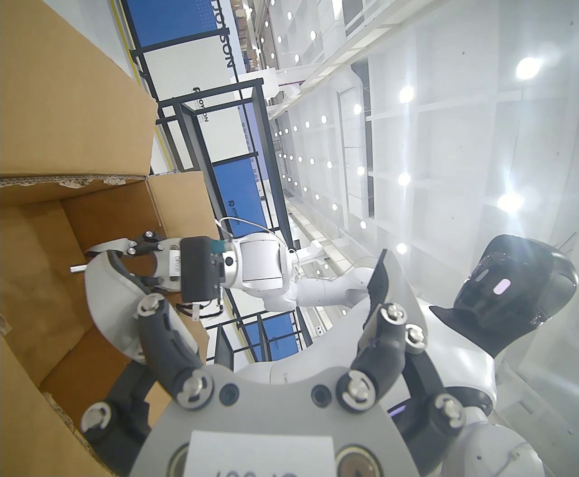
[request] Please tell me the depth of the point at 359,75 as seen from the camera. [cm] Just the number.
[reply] 564.5
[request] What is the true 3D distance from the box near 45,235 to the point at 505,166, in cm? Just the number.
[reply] 557.3
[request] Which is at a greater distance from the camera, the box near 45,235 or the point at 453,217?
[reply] point at 453,217
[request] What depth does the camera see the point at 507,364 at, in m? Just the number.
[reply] 3.374
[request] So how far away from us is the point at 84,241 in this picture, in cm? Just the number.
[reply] 37.9
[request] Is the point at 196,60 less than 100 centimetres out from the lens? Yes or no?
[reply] no
